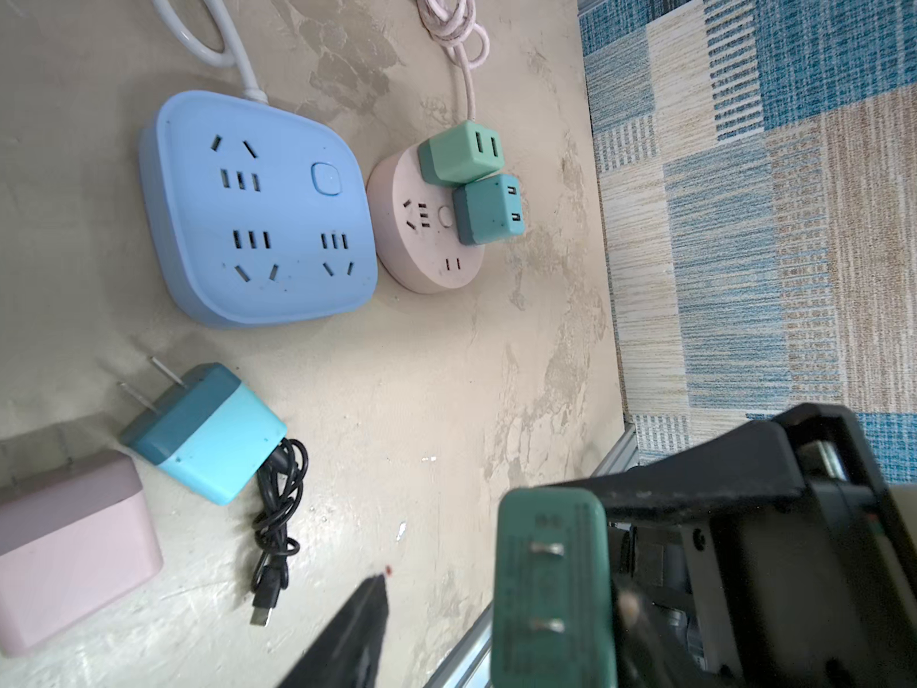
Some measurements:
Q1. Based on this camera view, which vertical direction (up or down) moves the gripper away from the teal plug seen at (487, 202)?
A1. down

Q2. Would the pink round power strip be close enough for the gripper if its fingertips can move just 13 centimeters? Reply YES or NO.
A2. NO

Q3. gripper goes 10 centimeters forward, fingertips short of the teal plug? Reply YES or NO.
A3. YES

